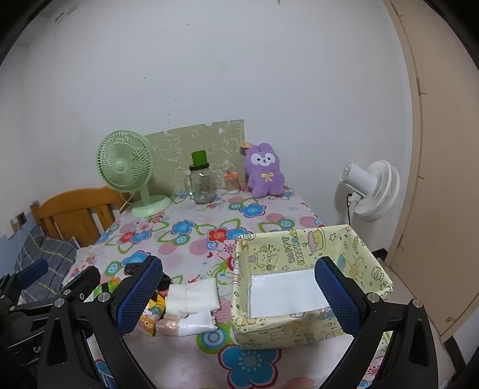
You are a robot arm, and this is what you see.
Would the purple plush bunny at (262, 162) make it through a 0.2 metres-wide passage?
Yes

What depth does the camera see the green desk fan at (123, 154) at?
Approximately 0.482 metres

Quick one: the yellow box at (278, 251) or the purple plush bunny at (262, 162), which is farther out from the camera?
The purple plush bunny

